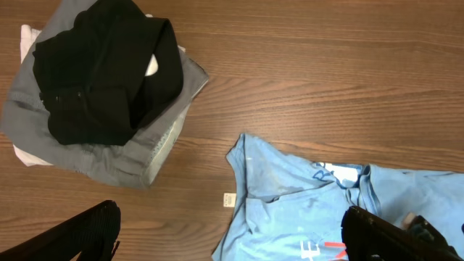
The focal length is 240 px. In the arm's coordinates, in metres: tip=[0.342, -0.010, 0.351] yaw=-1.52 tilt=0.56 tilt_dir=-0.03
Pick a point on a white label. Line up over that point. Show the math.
White label: at (229, 196)
Spot straight below the gripper: (221, 167)
Gap right in the picture ≈ 0.016 m
Gap up in the picture ≈ -0.053 m
Picture right, in the arm's axes = (cos(yaw), sin(yaw)) = (cos(-1.52), sin(-1.52)) = (0.051, -0.999)
Picture up, in the arm's axes = (-sin(yaw), cos(yaw)) = (0.999, 0.051)
Move = gap right × picture right + gap up × picture up = 0.016 × (0.051, -0.999) + (-0.053) × (0.999, 0.051) = (-0.052, -0.019) m
Goal = tip + move = (0.342, -0.010) + (-0.052, -0.019) = (0.290, -0.029) m
Distance to move = √((-0.052)² + (-0.019)²) = 0.055 m
Lined up before the move (within 0.02 m)? 0.055 ≥ 0.02, so no
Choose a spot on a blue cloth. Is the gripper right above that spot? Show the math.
Blue cloth: at (295, 200)
Spot straight below the gripper: (221, 167)
Gap right in the picture ≈ 0.134 m
Gap up in the picture ≈ -0.056 m
Picture right, in the arm's axes = (cos(yaw), sin(yaw)) = (cos(-1.52), sin(-1.52)) = (0.051, -0.999)
Picture up, in the arm's axes = (-sin(yaw), cos(yaw)) = (0.999, 0.051)
Move = gap right × picture right + gap up × picture up = 0.134 × (0.051, -0.999) + (-0.056) × (0.999, 0.051) = (-0.049, -0.137) m
Goal = tip + move = (0.342, -0.010) + (-0.049, -0.137) = (0.293, -0.147) m
Distance to move = √((-0.049)² + (-0.137)²) = 0.145 m
Lined up (within 0.02 m)? 0.145 ≥ 0.02, so no
